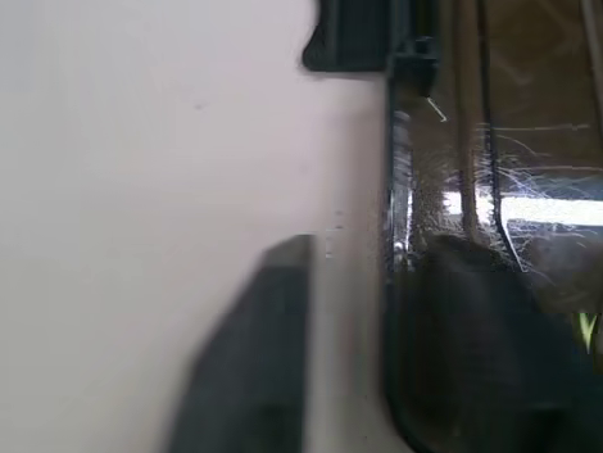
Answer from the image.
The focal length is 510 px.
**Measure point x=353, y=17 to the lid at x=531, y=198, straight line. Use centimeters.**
Approx. 6.3 centimeters.

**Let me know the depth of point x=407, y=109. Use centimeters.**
Approx. 10.4 centimeters.

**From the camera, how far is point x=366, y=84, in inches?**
Approx. 4.8 inches.

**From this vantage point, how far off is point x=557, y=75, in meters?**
Approx. 0.106 meters.

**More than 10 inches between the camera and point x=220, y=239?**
No.

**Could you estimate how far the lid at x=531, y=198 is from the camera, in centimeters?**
Approx. 10.0 centimeters.

